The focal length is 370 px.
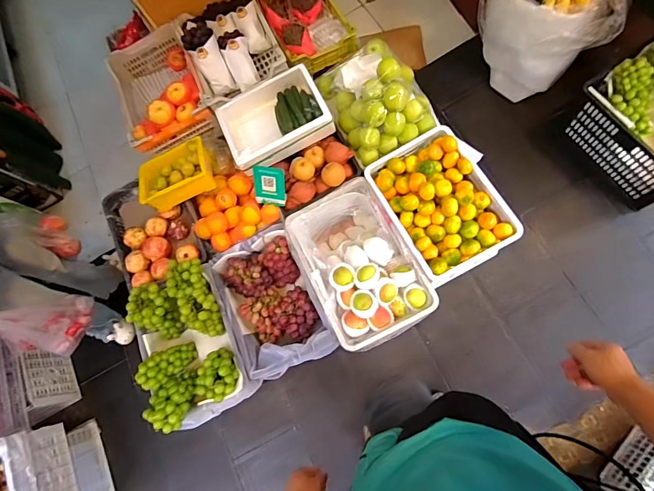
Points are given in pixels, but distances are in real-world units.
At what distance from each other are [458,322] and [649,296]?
761 millimetres

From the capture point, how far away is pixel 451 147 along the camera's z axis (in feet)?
4.35

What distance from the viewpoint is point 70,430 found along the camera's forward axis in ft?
5.22

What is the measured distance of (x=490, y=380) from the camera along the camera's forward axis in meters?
1.43

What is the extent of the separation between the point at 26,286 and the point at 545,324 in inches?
74.34

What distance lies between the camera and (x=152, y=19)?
162.4cm

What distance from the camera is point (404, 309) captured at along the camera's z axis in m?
1.31

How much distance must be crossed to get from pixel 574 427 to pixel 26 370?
2.20 metres

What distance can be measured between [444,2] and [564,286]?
177.5 centimetres

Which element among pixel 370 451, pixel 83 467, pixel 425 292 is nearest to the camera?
pixel 370 451

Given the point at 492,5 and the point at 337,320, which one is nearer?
the point at 337,320

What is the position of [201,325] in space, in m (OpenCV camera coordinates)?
(-0.444, 0.283, 1.307)

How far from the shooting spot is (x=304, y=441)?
1.51 meters

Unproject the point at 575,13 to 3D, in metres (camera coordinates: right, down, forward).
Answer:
(0.908, -0.848, 1.352)

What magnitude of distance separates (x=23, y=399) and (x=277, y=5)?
1.99 metres

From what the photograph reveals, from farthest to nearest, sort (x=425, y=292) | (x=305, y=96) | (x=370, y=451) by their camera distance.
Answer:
(x=305, y=96)
(x=425, y=292)
(x=370, y=451)

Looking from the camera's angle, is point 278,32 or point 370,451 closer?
point 370,451

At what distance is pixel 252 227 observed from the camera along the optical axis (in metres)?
1.44

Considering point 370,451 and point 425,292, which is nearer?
point 370,451

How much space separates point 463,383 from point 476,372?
64 mm

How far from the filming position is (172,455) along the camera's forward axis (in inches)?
63.58

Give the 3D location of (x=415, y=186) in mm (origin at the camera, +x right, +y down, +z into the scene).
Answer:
(321, -211, 1333)

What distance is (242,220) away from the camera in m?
1.44
